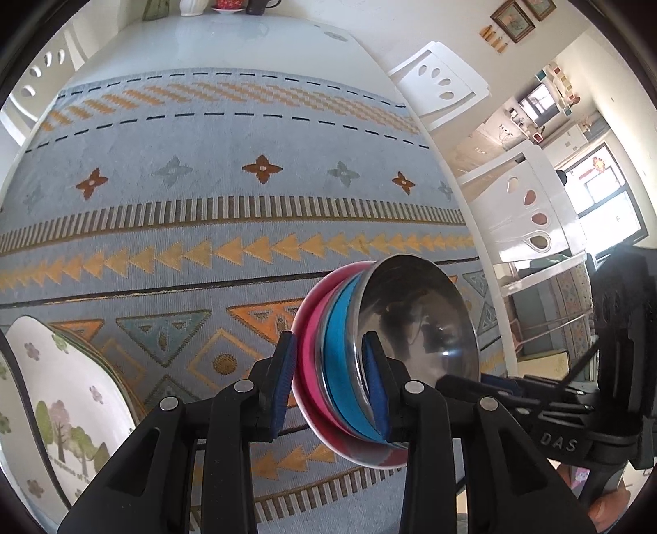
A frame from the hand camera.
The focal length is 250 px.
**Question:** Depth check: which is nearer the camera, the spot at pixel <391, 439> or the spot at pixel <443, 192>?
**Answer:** The spot at pixel <391, 439> sits closer.

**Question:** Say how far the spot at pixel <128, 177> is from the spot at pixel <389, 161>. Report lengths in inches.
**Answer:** Straight line: 13.5 inches.

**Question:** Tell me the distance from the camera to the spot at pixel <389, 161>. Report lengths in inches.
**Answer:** Roughly 13.4 inches from the viewpoint.

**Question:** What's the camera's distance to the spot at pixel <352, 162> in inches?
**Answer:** 12.1 inches, roughly.

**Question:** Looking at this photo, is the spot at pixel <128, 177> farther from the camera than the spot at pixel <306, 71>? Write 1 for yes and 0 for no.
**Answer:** 0

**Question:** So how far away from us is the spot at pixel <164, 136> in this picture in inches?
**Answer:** I'd say 8.5 inches.

